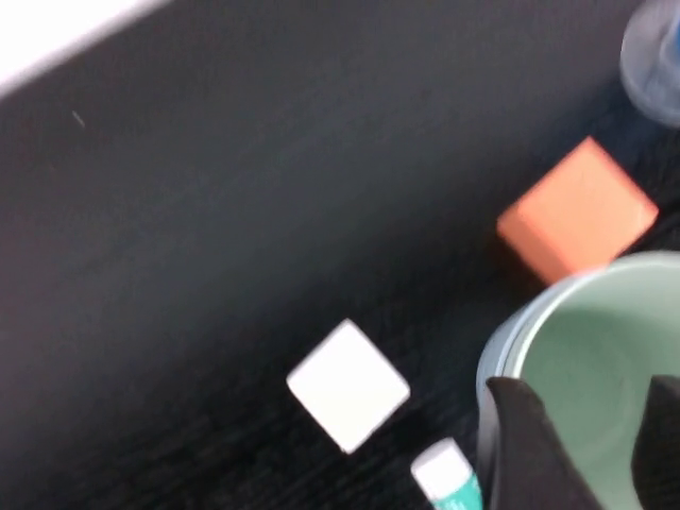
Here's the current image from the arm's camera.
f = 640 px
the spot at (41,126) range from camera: 31.2 cm
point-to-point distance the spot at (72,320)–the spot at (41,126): 9.5 cm
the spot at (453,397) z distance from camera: 28.4 cm
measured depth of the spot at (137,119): 31.1 cm
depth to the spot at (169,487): 28.2 cm
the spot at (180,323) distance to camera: 29.5 cm
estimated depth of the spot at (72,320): 29.6 cm
